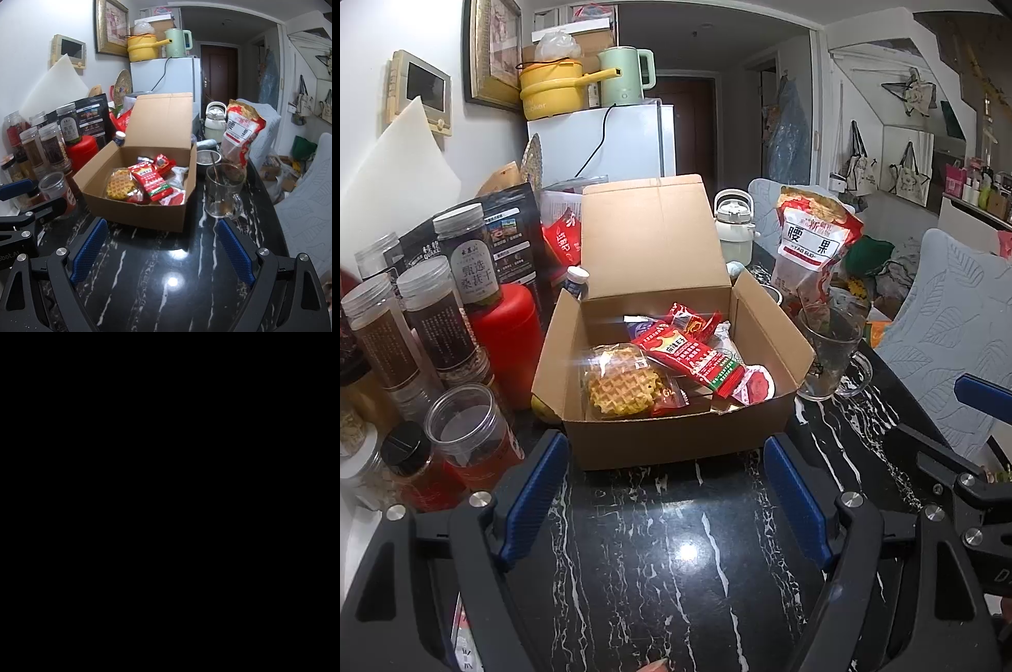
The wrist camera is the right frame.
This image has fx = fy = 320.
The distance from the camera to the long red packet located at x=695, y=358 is 0.372 m.
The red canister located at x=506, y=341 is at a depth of 0.333 m.
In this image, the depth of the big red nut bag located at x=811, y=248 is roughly 0.480 m.
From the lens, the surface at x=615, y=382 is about 0.367 m away.
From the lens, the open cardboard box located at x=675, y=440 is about 0.298 m away.
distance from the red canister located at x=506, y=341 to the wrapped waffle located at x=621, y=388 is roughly 0.147 m
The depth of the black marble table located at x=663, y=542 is 0.255 m.
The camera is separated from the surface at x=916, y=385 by 0.604 m.
